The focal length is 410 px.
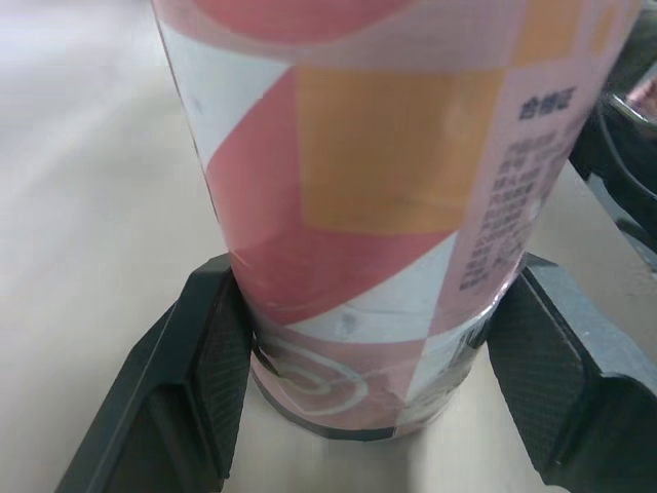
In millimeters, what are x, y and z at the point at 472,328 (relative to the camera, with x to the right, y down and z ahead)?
(25, 14, 69)

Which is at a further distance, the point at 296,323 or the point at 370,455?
the point at 370,455

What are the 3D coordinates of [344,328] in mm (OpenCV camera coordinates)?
(2, 12, 62)

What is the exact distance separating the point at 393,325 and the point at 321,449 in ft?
0.147

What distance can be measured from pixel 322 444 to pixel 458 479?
3.0cm

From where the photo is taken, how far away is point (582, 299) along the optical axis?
0.064 m

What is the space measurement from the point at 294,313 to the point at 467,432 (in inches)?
2.27

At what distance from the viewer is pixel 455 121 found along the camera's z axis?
0.154 feet

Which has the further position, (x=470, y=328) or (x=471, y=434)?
(x=471, y=434)

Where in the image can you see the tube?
[369,204]

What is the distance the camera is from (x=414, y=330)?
6.2 centimetres

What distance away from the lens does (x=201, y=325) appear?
0.207 feet

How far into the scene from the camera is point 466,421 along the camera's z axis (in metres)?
0.095

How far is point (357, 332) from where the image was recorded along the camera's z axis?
0.205ft

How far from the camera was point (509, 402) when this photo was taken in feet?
0.243

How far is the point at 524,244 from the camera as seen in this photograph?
6.2cm

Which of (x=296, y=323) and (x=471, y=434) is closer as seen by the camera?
(x=296, y=323)

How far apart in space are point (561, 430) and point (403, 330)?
0.092 feet
